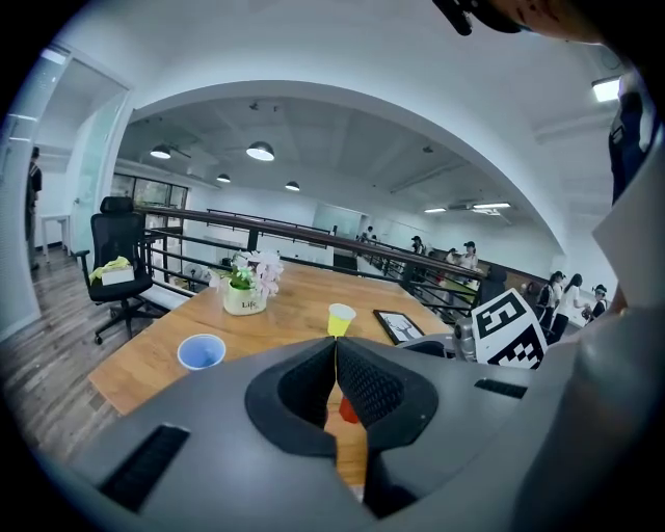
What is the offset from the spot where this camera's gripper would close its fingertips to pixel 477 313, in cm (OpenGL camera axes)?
(16.8, -0.9, -3.8)

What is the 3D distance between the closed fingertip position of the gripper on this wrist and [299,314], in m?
0.408

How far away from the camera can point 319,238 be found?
3.685ft

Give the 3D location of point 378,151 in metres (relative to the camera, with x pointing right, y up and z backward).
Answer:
(1.264, 3.152, -3.815)

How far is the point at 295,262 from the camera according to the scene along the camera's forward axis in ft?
3.765

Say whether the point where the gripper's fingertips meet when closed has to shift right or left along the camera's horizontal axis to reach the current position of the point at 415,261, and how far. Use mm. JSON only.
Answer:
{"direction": "right", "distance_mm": 673}

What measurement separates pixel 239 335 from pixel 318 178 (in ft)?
19.927

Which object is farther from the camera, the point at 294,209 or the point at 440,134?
the point at 294,209

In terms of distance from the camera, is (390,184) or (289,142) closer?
(289,142)

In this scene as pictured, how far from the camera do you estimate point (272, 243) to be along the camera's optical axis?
560.2 centimetres

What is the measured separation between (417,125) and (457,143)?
1.486 feet

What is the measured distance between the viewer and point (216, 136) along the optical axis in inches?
128.90

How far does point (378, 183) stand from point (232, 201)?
5.800 meters

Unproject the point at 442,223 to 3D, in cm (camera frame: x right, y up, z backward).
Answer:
(447.5, 159.0, -566.3)

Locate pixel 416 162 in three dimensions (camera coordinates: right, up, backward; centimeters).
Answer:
(235.7, 286.9, -376.4)

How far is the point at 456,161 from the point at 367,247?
407.7 cm

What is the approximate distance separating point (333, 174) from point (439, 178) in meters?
3.632

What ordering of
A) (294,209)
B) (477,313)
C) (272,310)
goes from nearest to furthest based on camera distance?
(477,313) → (272,310) → (294,209)

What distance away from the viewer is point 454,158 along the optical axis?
2.873 m

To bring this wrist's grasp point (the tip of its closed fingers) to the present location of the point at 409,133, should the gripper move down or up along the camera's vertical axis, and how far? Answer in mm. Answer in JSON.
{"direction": "up", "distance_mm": 2929}

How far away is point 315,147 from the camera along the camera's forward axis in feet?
13.804

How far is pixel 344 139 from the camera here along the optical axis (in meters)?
3.627

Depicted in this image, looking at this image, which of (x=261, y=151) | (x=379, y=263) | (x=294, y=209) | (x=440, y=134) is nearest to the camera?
(x=440, y=134)

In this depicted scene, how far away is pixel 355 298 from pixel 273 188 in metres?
6.024

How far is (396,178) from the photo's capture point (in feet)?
16.832

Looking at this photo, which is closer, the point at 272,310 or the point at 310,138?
the point at 272,310

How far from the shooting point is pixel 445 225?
5529mm
